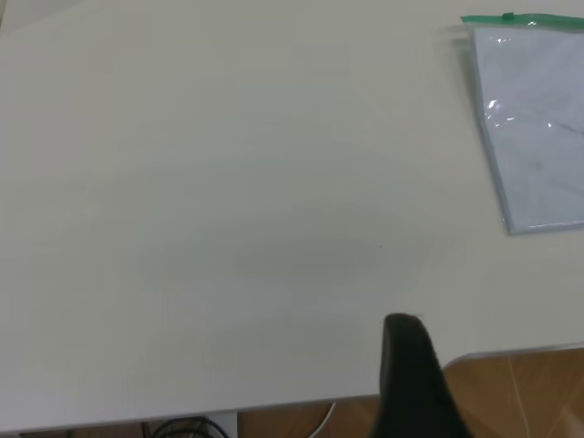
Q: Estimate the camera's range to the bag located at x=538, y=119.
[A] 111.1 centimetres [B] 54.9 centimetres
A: [B]
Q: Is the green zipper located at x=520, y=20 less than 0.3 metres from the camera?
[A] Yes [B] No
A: [B]
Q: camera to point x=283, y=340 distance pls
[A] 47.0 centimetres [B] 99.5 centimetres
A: [A]
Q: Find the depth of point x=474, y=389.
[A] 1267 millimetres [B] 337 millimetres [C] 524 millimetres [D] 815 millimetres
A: [A]
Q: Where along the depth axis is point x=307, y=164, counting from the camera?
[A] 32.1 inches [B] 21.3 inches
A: [B]
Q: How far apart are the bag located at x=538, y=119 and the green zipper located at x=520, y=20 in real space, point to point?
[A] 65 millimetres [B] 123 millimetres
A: [B]
